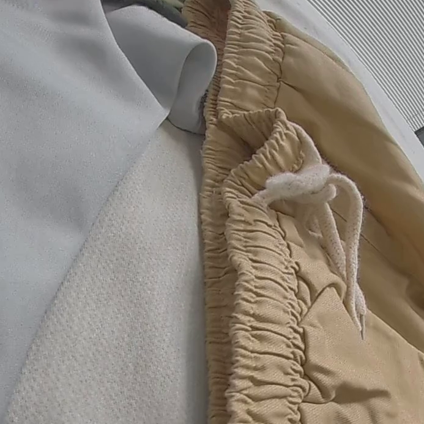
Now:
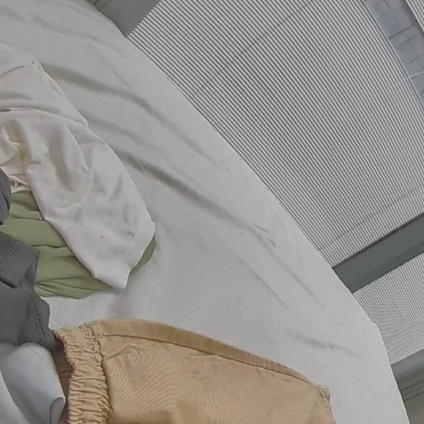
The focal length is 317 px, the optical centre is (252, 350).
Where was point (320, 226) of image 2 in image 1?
[388, 92]
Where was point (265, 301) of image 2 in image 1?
hidden
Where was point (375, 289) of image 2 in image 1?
out of view
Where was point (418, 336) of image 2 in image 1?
out of view
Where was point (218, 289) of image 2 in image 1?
hidden
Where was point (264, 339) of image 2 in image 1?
hidden
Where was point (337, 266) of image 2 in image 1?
[404, 139]
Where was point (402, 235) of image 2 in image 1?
out of view
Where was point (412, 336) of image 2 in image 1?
out of view
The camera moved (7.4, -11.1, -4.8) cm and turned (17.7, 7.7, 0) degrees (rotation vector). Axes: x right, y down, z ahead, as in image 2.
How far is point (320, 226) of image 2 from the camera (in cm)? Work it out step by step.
Match in image 1: (388, 92)
Lens distortion: too large to triangulate
Estimated depth ≈ 135.4 cm
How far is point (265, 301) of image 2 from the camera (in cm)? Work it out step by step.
Match in image 1: hidden, so can't triangulate
Estimated depth ≈ 53.8 cm
